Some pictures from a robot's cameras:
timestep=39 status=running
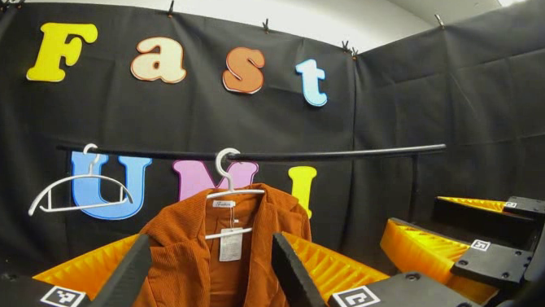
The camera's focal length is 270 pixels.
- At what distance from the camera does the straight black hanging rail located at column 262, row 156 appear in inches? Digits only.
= 18.9
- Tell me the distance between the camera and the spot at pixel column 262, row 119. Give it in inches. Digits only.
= 44.5
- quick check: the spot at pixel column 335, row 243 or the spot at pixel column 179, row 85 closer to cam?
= spot at pixel column 179, row 85
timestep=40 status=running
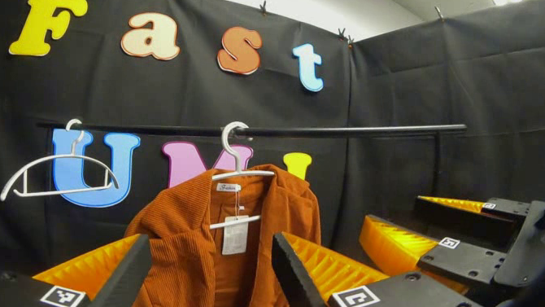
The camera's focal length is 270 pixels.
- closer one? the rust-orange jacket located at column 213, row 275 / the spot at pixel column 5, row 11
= rust-orange jacket located at column 213, row 275
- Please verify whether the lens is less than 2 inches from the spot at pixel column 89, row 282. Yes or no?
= No.
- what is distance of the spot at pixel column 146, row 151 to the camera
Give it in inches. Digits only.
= 31.8
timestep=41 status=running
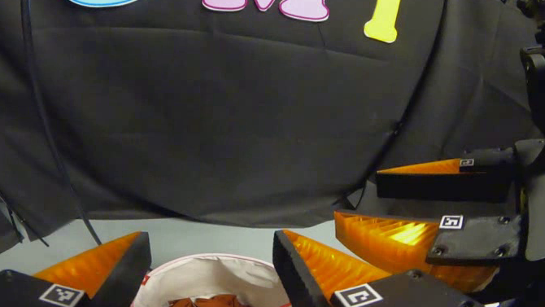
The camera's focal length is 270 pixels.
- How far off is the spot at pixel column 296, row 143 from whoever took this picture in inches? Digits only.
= 34.7
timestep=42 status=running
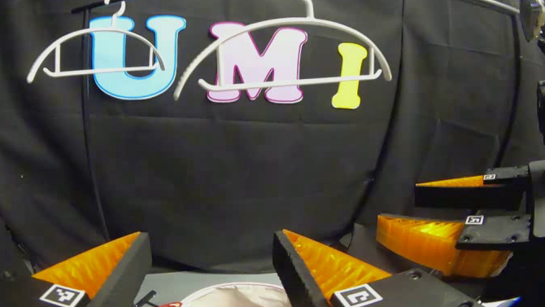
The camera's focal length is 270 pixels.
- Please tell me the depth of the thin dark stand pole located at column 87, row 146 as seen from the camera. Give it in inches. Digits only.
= 20.7
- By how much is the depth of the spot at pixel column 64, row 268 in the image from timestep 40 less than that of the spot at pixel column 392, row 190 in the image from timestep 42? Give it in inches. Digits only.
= 42.4
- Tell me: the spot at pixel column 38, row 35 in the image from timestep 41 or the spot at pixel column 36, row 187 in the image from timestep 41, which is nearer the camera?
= spot at pixel column 38, row 35 in the image from timestep 41
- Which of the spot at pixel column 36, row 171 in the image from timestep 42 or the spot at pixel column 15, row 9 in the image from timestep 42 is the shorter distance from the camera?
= spot at pixel column 15, row 9 in the image from timestep 42
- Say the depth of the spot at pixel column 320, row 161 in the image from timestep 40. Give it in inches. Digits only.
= 45.7
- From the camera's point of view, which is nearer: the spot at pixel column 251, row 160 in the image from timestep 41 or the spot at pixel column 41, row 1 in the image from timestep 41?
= spot at pixel column 41, row 1 in the image from timestep 41
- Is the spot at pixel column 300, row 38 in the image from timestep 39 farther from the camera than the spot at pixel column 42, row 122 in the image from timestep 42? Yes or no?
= Yes.
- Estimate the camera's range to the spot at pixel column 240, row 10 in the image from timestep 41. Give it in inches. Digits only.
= 21.0
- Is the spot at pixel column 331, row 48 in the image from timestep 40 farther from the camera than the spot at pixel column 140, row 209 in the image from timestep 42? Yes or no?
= Yes.
